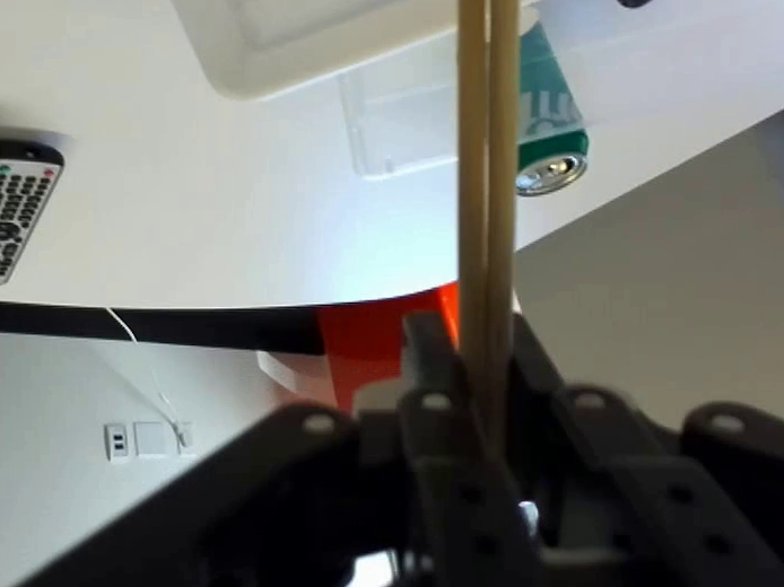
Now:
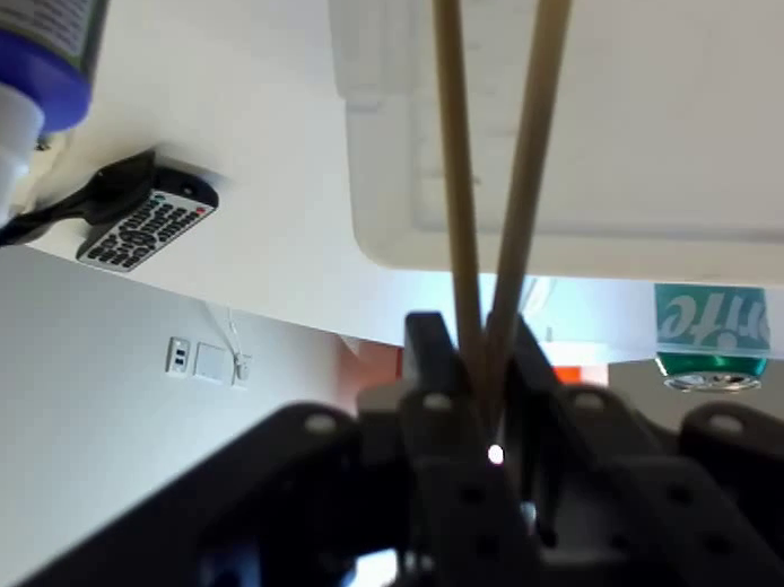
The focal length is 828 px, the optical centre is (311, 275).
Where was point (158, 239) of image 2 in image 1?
[21, 226]
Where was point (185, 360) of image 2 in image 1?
[125, 444]
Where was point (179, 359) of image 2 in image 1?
[118, 444]
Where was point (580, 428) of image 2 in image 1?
on the gripper
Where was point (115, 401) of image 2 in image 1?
[64, 503]
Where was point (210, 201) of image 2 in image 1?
[55, 160]
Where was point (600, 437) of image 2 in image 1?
on the gripper
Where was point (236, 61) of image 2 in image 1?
out of view
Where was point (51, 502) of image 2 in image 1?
out of view
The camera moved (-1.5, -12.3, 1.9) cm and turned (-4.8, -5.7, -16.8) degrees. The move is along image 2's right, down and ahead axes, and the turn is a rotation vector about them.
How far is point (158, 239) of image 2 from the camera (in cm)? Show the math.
Same point in image 1: (21, 226)
Lens distortion: small
Corrected for the turn = (21, 226) rotated by (4.8, 5.7, 16.8) degrees = (142, 90)
Disparity in y = 90 - 239 = -149 px
Pixels from centre = 90 - 275 = -185 px
Depth = (focal length * move down - pixels from centre * move ahead) / disparity = (828 * (-12.3) - (-185) * 1.9) / (-149) = (-10184.4 - (-351.5)) / (-149) = -9832.9 / (-149) = 66.0 cm
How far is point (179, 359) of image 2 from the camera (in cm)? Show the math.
Same point in image 1: (118, 444)
Lens distortion: small
Corrected for the turn = (118, 444) rotated by (4.8, 5.7, 16.8) degrees = (174, 322)
Disparity in y = 322 - 359 = -37 px
Pixels from centre = 322 - 275 = 47 px
Depth = (focal length * move down - pixels from centre * move ahead) / disparity = (828 * (-12.3) - 47 * 1.9) / (-37) = (-10184.4 - 89.3) / (-37) = -10273.7 / (-37) = 277.7 cm
